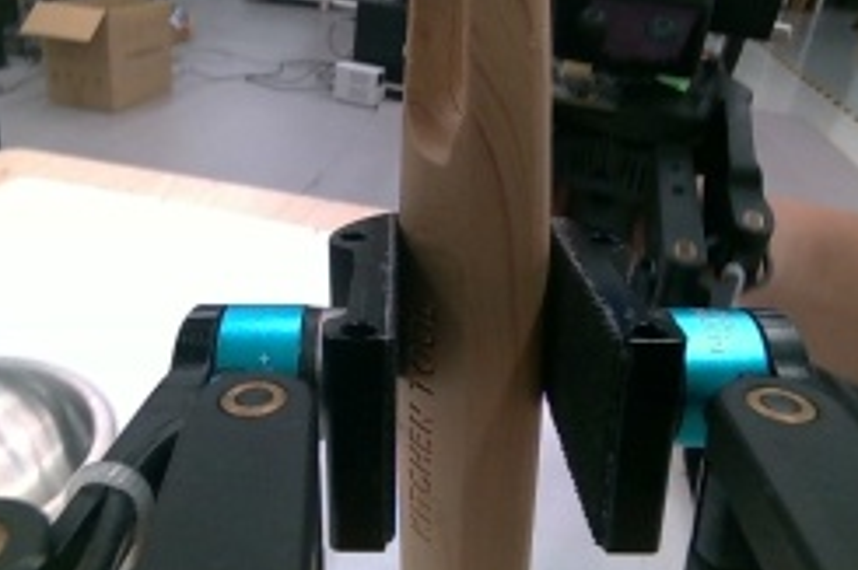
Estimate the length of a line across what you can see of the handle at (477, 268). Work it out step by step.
Actual size ≈ 1.5 cm
Endpoints: (416, 268), (542, 270)
Size in the image = sqrt((542 - 416)^2 + (270 - 268)^2) = 126 px
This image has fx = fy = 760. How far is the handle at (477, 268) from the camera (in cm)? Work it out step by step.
Distance = focal length * actual size / size in the image = 760 * 1.5 / 126 = 9.0 cm
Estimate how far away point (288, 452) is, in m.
0.062
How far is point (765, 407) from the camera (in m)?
0.067
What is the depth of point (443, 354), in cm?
9.2
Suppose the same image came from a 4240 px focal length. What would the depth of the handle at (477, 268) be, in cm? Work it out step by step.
Distance = focal length * actual size / size in the image = 4240 * 1.5 / 126 = 50.5 cm
